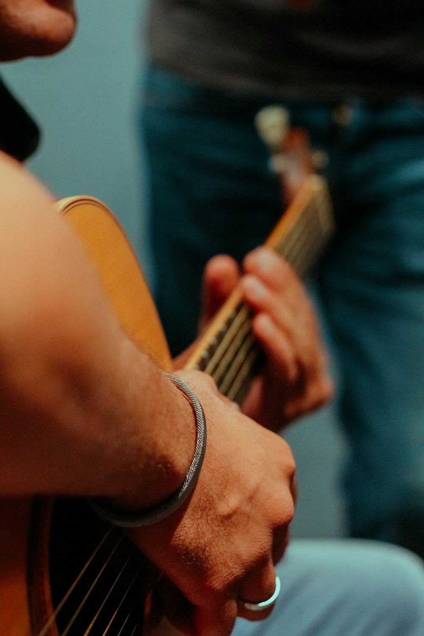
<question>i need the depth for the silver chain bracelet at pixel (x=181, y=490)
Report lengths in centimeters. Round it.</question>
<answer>44</answer>
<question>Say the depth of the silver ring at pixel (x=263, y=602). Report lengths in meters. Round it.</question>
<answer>0.49</answer>
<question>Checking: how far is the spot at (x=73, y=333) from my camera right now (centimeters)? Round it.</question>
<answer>39</answer>
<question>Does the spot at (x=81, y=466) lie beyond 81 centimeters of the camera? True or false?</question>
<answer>false</answer>
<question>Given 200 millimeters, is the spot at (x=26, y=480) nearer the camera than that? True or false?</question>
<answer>false</answer>
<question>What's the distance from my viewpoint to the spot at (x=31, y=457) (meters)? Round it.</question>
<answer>0.40</answer>
